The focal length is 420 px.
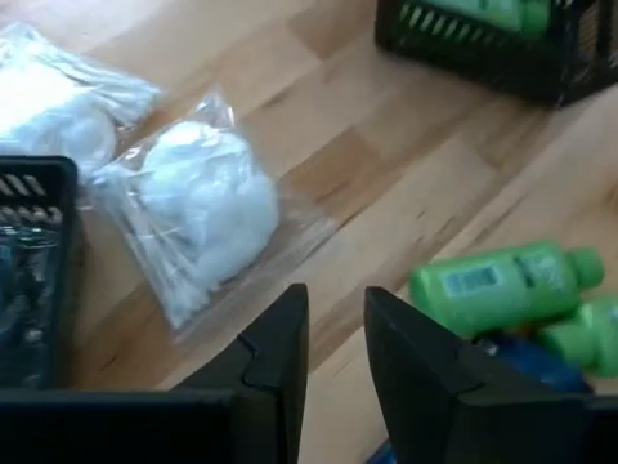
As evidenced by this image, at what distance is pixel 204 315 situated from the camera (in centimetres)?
20.2

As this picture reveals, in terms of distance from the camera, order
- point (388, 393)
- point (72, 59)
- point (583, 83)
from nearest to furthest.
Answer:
point (388, 393) → point (72, 59) → point (583, 83)

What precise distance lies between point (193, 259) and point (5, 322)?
81 millimetres

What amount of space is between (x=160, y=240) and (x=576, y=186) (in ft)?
0.798

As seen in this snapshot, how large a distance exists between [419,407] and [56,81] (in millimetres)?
228

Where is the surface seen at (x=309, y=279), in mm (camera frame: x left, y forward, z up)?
(0, 216, -24)

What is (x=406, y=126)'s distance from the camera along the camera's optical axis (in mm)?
254

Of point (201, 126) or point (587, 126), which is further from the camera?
point (587, 126)

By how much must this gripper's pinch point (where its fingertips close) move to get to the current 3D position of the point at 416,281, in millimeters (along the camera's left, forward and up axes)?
(-46, 96, -4)

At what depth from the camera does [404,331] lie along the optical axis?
75 mm

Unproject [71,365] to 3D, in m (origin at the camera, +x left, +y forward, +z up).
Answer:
(0.108, 0.184, -0.060)

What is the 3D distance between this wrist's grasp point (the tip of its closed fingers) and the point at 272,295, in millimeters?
105

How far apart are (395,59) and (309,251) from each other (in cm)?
14.1

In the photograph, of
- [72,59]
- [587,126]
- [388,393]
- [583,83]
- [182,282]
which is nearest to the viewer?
[388,393]

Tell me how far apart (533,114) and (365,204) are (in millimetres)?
133

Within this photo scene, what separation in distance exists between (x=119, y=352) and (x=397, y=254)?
148mm

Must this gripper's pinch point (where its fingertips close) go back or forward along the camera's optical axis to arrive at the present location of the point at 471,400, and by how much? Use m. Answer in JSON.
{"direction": "back", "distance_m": 0.057}

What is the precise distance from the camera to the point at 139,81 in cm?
22.2

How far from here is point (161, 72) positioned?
0.242 meters

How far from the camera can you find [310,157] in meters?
0.238

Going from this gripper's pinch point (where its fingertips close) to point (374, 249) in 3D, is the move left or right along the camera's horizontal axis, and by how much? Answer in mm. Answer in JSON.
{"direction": "right", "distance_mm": 28}

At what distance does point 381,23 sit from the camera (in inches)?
9.74

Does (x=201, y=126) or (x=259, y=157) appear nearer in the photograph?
(x=201, y=126)

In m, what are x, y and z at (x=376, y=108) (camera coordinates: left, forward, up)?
(-0.041, 0.255, 0.074)

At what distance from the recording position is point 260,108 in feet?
0.798

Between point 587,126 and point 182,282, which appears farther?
point 587,126

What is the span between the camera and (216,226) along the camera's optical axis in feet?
0.639
